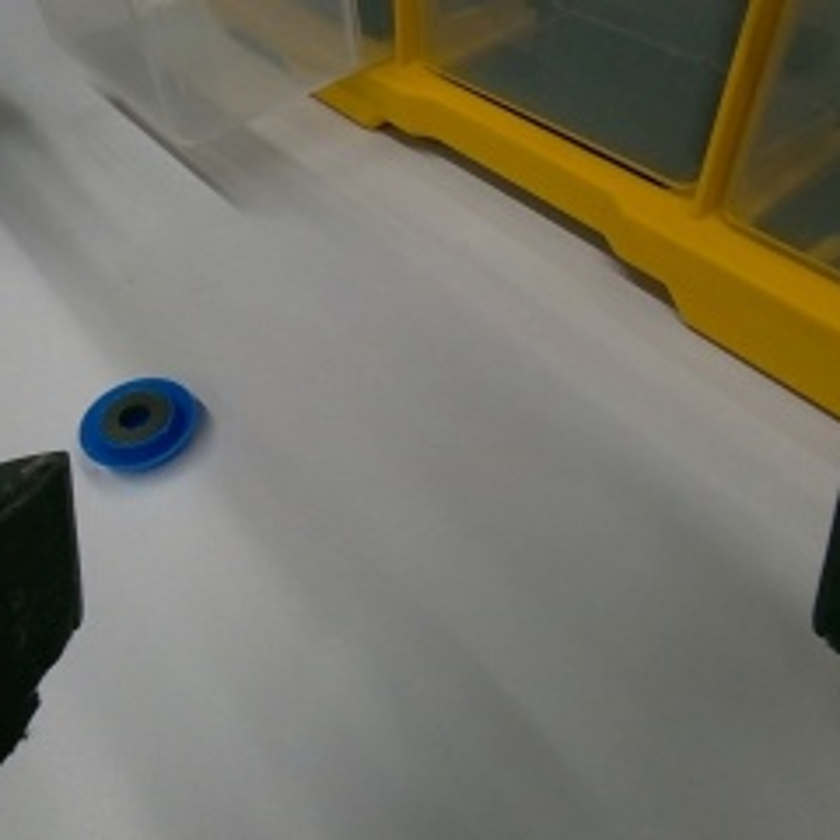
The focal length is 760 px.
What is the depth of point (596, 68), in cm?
20.4
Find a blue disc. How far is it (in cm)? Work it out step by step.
Position in the image: (141, 421)
Edges: (82, 425), (197, 425)
Size in pixels = 197 − 82 = 115 px
Real size ≈ 3.0 cm
Distance from the camera = focal length × real size / size in pixels = 760 × 3.0 / 115 = 19.8 cm
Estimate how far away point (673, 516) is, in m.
0.168
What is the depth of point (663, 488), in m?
0.173
